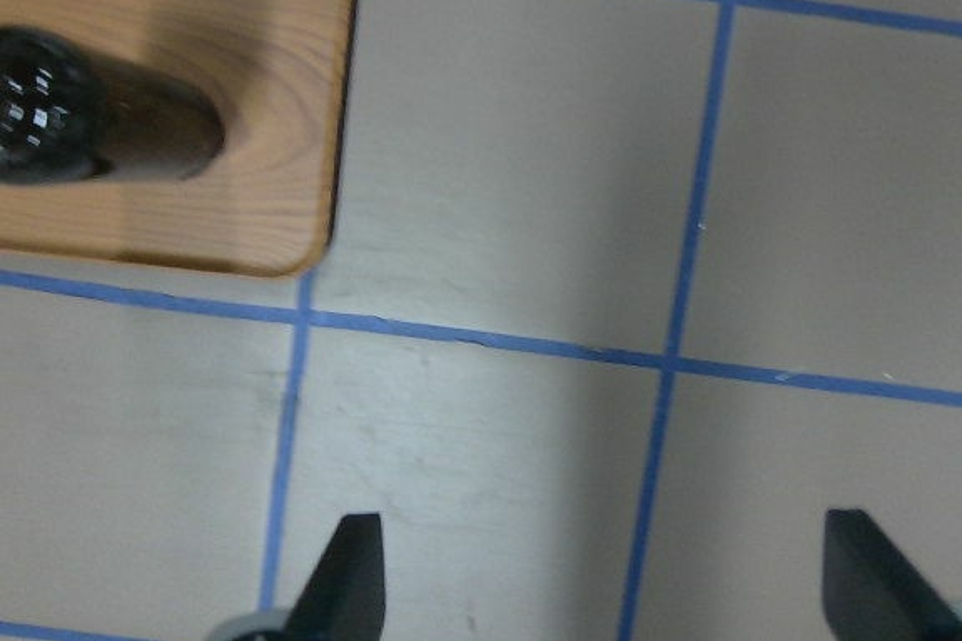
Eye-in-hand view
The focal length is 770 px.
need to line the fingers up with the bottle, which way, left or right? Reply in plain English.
The bottle is positioned to the gripper's left.

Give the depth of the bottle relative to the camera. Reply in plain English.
The picture puts the bottle at a depth of 13.2 in.

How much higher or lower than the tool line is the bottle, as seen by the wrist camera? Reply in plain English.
In the eye-in-hand camera, the up/down gap between the gripper's aim and the bottle is 3.9 in up.

